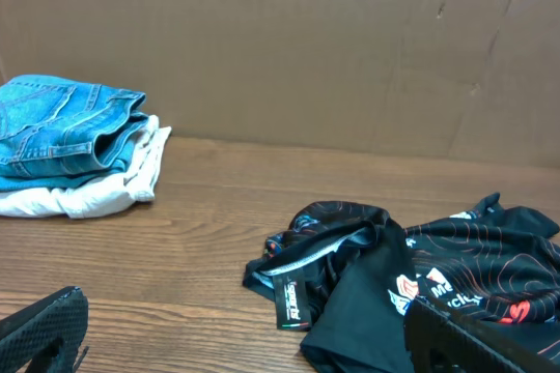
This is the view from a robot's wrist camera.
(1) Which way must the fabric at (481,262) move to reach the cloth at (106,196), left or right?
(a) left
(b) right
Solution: (a)
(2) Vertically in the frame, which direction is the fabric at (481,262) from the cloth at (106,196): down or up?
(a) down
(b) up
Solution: (a)
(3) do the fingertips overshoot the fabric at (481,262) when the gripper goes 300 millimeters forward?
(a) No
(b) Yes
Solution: (b)
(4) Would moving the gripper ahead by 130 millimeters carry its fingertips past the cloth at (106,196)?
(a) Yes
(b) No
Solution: (b)
